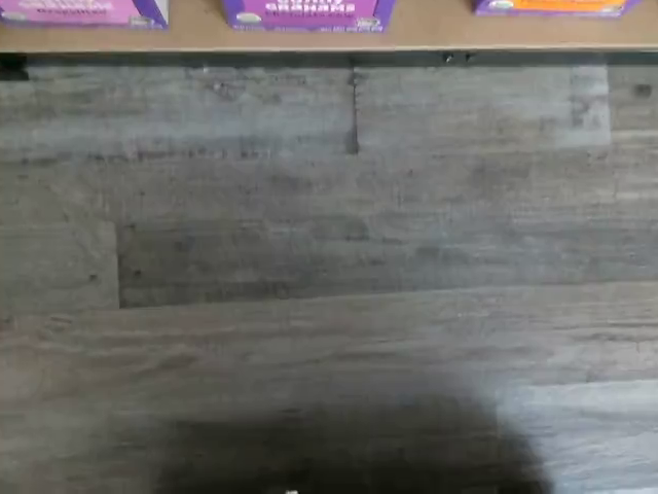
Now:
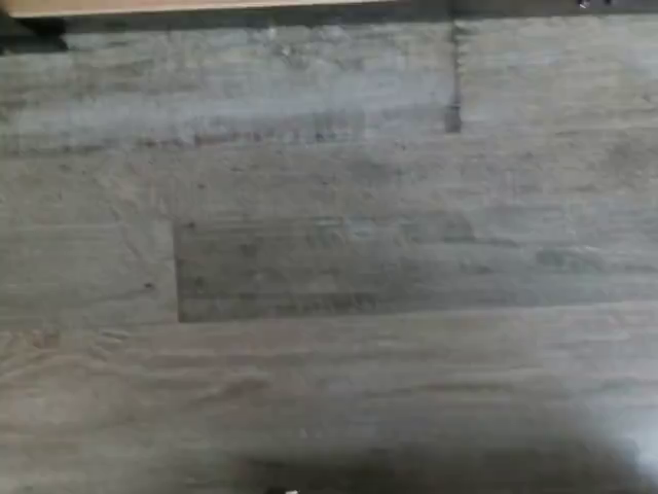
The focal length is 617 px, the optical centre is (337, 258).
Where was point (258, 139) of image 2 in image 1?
[192, 156]
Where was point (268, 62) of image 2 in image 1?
[202, 94]
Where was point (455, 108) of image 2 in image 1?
[354, 135]
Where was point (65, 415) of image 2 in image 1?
[15, 390]
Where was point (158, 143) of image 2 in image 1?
[106, 157]
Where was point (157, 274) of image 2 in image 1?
[101, 267]
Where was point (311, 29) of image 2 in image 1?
[237, 70]
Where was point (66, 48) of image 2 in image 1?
[27, 78]
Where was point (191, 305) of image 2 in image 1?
[131, 293]
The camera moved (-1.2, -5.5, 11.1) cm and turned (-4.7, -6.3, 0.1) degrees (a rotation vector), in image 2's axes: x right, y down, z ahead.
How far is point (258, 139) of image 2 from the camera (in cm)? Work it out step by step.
Same point in image 1: (192, 156)
Lens distortion: small
With the camera's turn undone = (192, 156) rotated by (4.7, 6.3, -0.1) degrees = (260, 106)
Disparity in y = 106 - 139 = -33 px
Pixels from centre = 106 - 258 = -152 px
Depth = (focal length * move down - pixels from centre * move ahead) / disparity = (617 * (-5.5) - (-152) * 11.1) / (-33) = (-3393.5 - (-1687.2)) / (-33) = -1706.3 / (-33) = 51.7 cm
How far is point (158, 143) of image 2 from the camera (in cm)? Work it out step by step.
Same point in image 1: (106, 157)
Lens distortion: small
With the camera's turn undone = (106, 157) rotated by (4.7, 6.3, -0.1) degrees = (177, 109)
Disparity in y = 109 - 143 = -34 px
Pixels from centre = 109 - 258 = -149 px
Depth = (focal length * move down - pixels from centre * move ahead) / disparity = (617 * (-5.5) - (-149) * 11.1) / (-34) = (-3393.5 - (-1653.9)) / (-34) = -1739.6 / (-34) = 51.2 cm
